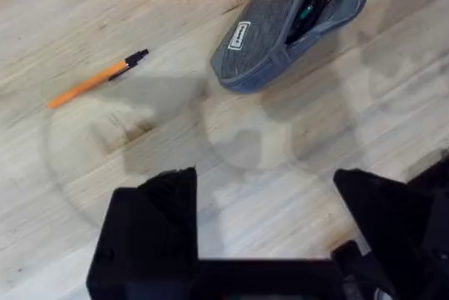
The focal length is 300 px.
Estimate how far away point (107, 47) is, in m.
0.397
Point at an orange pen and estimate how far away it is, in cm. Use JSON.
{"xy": [123, 66], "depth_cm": 39.7}
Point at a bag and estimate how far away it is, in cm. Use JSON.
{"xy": [280, 26], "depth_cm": 34.5}
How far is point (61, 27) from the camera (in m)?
0.384
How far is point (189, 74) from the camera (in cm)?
42.2
